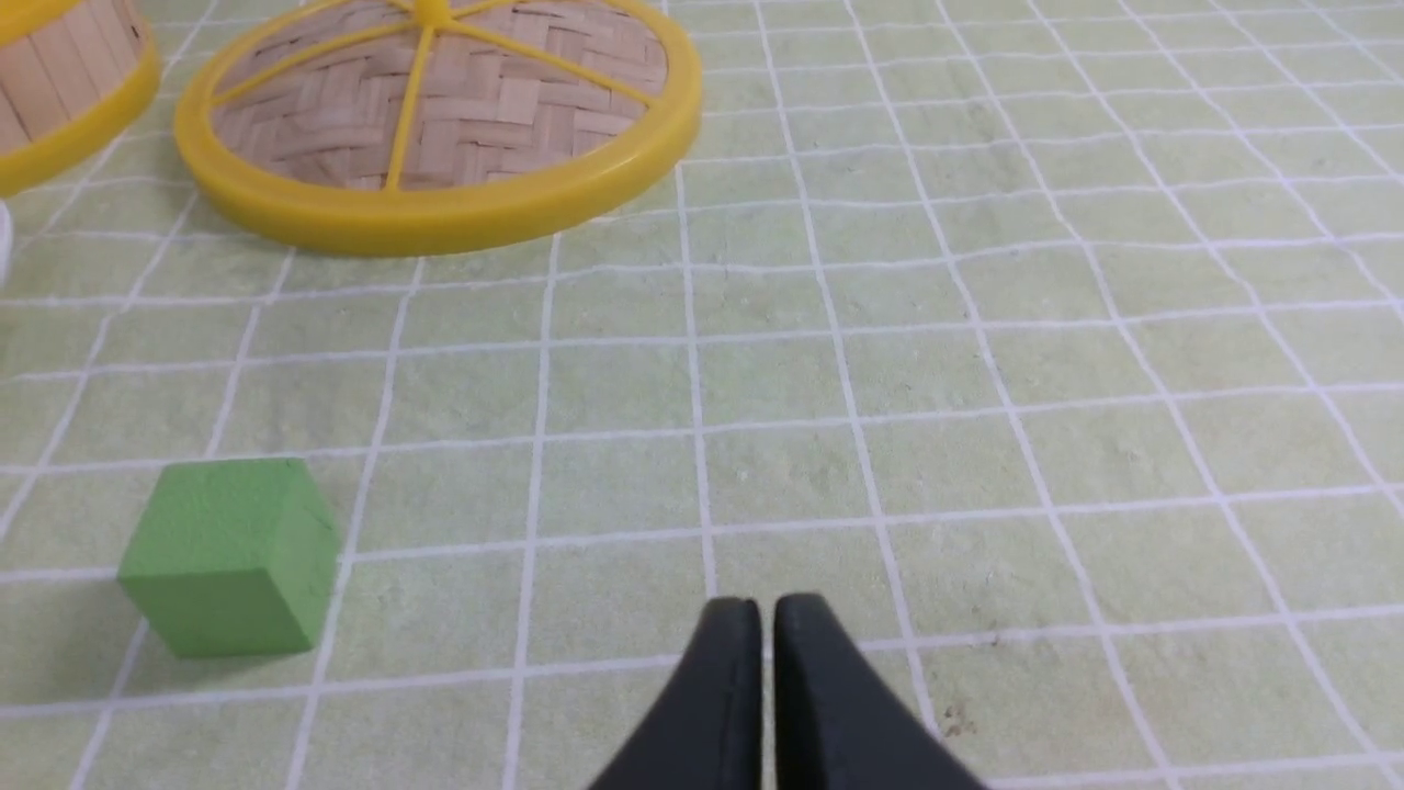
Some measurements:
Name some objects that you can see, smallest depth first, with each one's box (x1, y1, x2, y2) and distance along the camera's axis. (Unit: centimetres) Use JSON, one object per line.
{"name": "green cube", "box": [118, 459, 340, 658], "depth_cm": 22.7}
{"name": "yellow woven basket lid", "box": [211, 0, 668, 190], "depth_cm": 40.5}
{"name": "yellow woven basket", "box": [0, 0, 160, 196], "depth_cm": 41.4}

